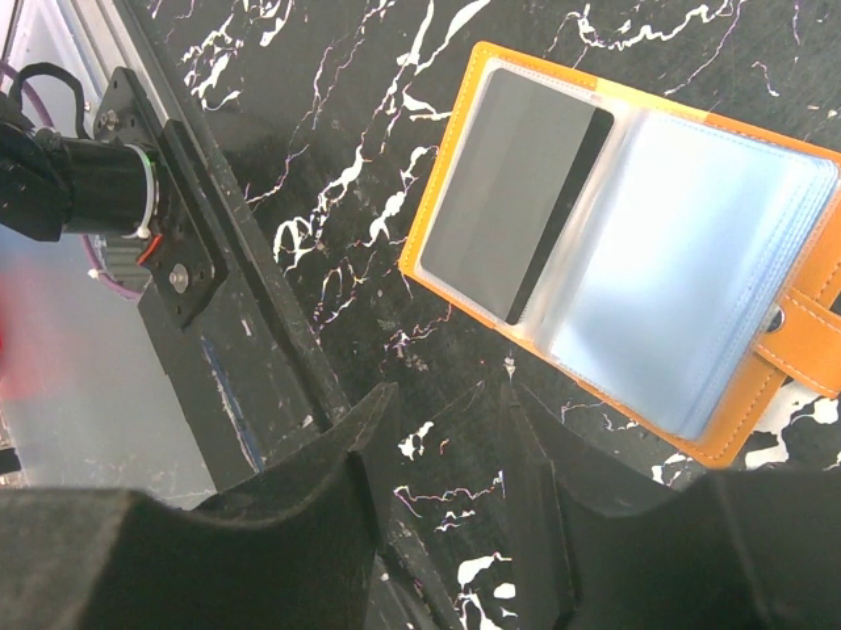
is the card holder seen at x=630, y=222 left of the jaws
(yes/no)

No

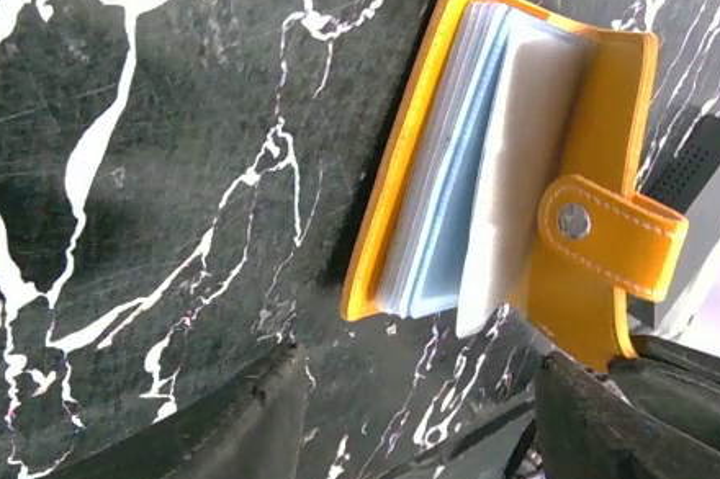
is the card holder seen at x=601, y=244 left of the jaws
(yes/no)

No

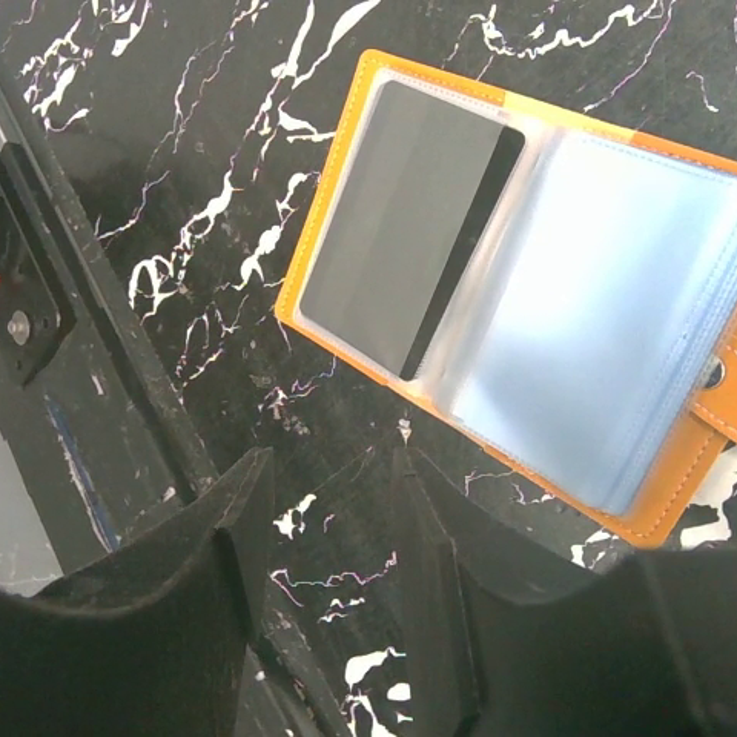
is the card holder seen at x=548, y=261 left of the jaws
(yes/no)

No

